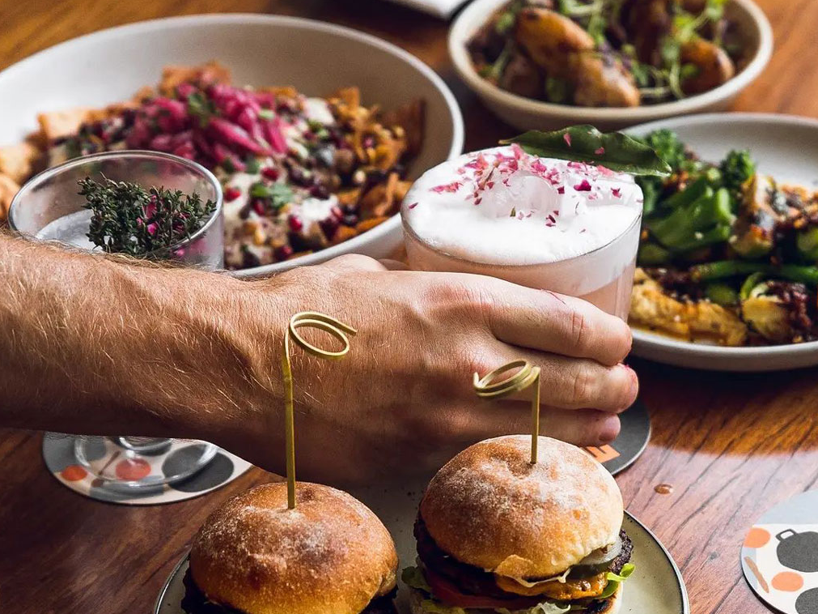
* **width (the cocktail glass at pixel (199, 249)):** 92 millimeters
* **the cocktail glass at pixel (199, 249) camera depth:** 749 millimeters
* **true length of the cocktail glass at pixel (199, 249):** 148 millimeters
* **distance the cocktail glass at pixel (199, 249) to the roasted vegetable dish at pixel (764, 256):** 270 millimeters
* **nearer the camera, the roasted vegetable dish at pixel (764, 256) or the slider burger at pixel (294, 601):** the slider burger
